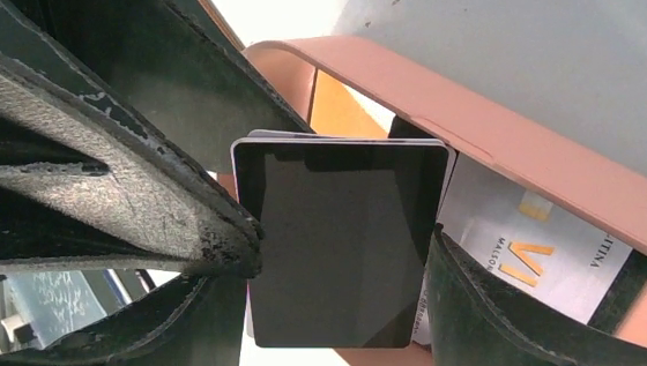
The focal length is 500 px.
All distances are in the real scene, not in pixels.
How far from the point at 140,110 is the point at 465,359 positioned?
10.7 cm

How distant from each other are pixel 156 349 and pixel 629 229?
9.3 centimetres

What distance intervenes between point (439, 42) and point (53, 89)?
12.0cm

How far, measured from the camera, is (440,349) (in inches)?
4.81

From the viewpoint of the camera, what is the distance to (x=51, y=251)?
10.9cm

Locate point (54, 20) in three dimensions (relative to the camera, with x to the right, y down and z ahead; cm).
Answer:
(-7.2, -4.4, 13.5)

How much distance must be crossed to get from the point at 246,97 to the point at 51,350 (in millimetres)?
78

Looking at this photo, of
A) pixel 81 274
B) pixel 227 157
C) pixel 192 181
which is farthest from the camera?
pixel 81 274

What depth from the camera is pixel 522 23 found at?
14.5 centimetres

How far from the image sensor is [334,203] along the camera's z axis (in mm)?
132

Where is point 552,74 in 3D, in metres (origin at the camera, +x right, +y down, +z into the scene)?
(0.067, -0.032, 0.143)

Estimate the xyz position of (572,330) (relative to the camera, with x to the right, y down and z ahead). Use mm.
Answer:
(39, 23, 76)

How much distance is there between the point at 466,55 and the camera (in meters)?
0.161

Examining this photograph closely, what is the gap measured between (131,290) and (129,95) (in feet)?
1.151

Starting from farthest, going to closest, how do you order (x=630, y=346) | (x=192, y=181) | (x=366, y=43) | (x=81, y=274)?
(x=81, y=274)
(x=366, y=43)
(x=192, y=181)
(x=630, y=346)

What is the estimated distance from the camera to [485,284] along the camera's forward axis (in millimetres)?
99

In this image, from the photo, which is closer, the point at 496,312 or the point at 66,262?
the point at 496,312

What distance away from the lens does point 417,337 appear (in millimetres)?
187

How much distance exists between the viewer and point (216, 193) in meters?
0.101

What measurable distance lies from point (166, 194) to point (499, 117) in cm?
9.3

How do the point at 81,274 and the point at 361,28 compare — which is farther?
the point at 81,274

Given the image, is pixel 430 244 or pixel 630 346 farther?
pixel 430 244

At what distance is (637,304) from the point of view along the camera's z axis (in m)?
0.136
